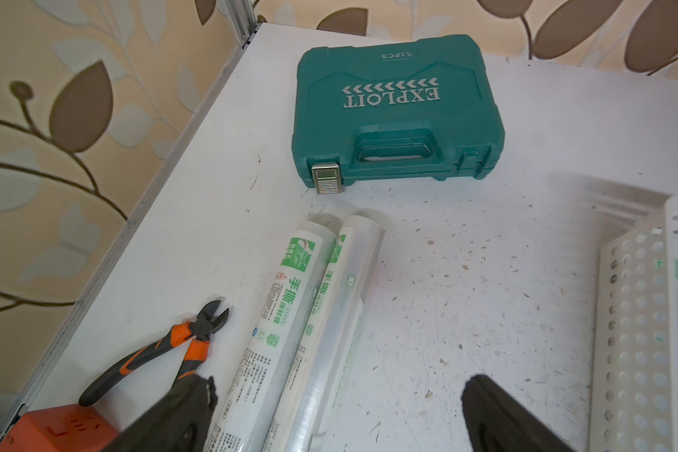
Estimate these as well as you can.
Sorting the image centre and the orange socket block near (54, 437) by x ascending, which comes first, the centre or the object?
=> the object
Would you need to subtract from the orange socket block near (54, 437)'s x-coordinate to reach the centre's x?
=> no
